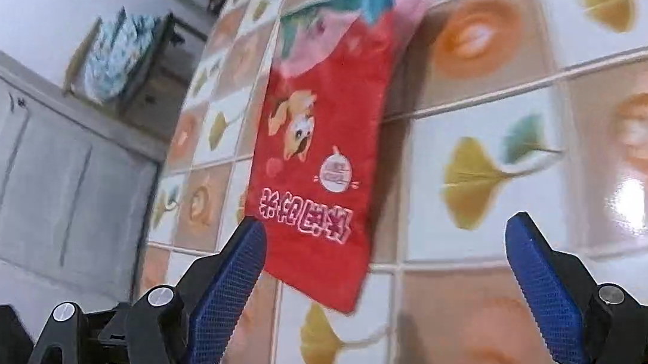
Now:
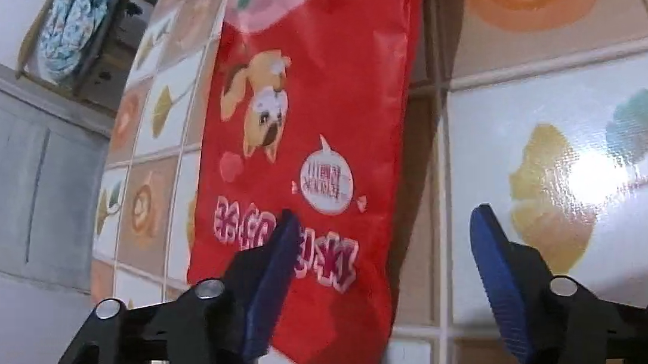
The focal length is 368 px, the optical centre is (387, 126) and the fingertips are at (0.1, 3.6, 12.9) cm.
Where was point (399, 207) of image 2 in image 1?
[378, 188]
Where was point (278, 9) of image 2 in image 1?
[308, 62]
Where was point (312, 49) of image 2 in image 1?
[330, 90]
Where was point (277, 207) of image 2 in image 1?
[304, 193]
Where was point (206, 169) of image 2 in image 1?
[256, 170]
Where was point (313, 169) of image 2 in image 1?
[328, 166]
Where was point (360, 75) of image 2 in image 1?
[357, 107]
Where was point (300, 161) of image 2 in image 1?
[320, 161]
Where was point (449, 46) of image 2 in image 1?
[417, 87]
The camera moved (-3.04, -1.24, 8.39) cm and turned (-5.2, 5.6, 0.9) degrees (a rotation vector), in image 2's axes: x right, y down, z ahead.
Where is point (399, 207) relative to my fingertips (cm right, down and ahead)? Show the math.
In image 1: (378, 188)
Lens distortion: small
Corrected for the turn = (378, 188) rotated by (5.2, -5.6, -0.9) degrees = (343, 155)
Shift in x = 343 - 399 = -56 px
Pixels from centre = 343 - 387 = -44 px
Depth = (focal length * move right - pixels from centre * move ahead) / shift = (368 * (-3.04) - (-44) * 8.39) / (-56) = (-1118.72 - (-369.16)) / (-56) = -749.56 / (-56) = 13.4 cm
Right of the camera = (x - centre x) * depth / focal length = (399 - 387) * 13.4 / 368 = 0.4 cm
Down from the camera = (y - centre y) * depth / focal length = (207 - 126) * 13.4 / 368 = 2.9 cm
Offset = (right, down, depth) - fingertips = (0.4, 2.9, 13.4) - (0.1, 3.6, 12.9) = (0.3, -0.7, 0.5) cm
Between the fingers? maybe
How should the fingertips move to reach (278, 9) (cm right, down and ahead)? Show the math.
In image 1: (308, 62)
Lens distortion: too large to triangulate
Depth ~ 16.4 cm
Right of the camera ~ -5.2 cm
Down from the camera ~ -5.6 cm
Offset = (right, down, depth) - fingertips = (-5.2, -5.6, 16.4) - (0.1, 3.6, 12.9) = (-5.3, -9.2, 3.5) cm
Between the fingers? no
